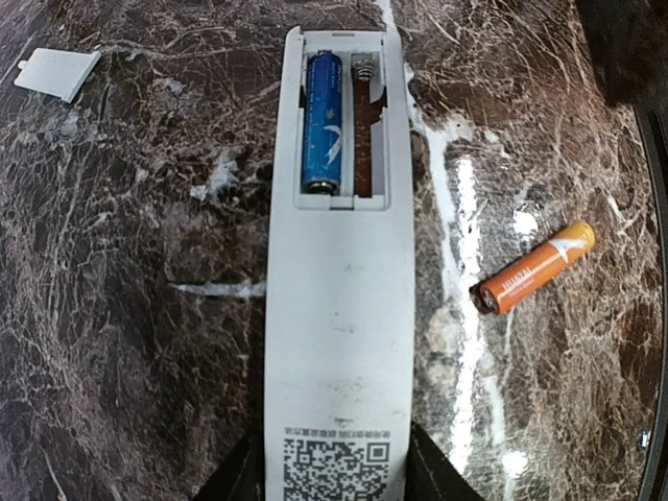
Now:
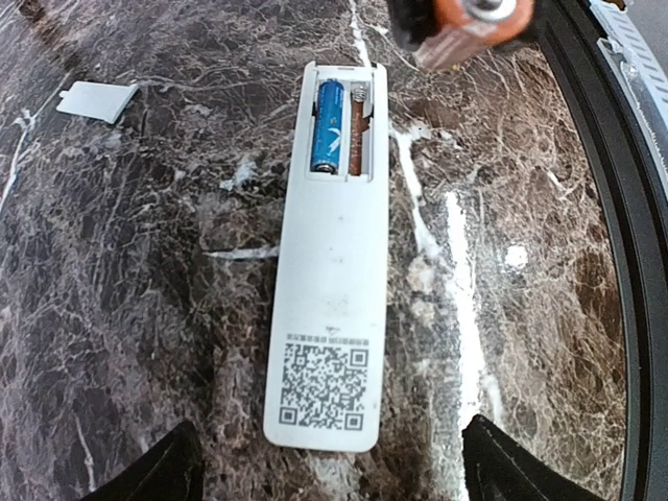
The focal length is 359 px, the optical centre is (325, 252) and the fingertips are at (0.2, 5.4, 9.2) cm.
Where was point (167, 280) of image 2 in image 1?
[128, 315]
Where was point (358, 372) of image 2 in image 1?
[377, 467]
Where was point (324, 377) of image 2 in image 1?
[335, 476]
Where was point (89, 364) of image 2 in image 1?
[51, 401]
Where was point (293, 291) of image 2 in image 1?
[290, 373]
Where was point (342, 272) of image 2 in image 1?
[353, 347]
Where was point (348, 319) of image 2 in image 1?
[362, 408]
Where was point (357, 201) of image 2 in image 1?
[370, 240]
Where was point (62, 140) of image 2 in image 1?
[17, 122]
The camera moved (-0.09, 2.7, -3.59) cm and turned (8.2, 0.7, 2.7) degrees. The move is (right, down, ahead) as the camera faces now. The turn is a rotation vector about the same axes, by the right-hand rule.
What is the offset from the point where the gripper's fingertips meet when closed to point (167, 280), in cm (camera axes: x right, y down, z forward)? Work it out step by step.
Match in image 1: (128, 315)
Lens distortion: significant, but it mostly cancels in the depth
Corrected for the turn = (128, 315) rotated by (-8.2, -0.7, -2.7) degrees = (119, 380)
Parallax in y = 380 - 280 = 100 px
Pixels from centre = 380 - 252 = 128 px
Depth = (focal length * move down - pixels from centre * move ahead) / parallax = (359 * 2.7 - 128 * (-3.59)) / 100 = (969.3 - (-459.52)) / 100 = 1428.82 / 100 = 14.3 cm
Right of the camera: about -6.7 cm
Down from the camera: about 1.2 cm
Offset = (right, down, depth) - fingertips = (-6.7, 1.2, 14.3) - (0.2, 5.4, 9.2) = (-6.9, -4.2, 5.1) cm
If I closed now, would that point be between the fingertips? no
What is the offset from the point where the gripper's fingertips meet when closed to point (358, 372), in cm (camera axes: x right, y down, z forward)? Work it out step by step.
Match in image 1: (377, 467)
Lens distortion: too large to triangulate
Estimated depth: about 10.3 cm
Right of the camera: about 1.0 cm
Down from the camera: about 3.6 cm
Offset = (right, down, depth) - fingertips = (1.0, 3.6, 10.3) - (0.2, 5.4, 9.2) = (0.8, -1.8, 1.1) cm
If I closed now, would that point be between the fingertips? no
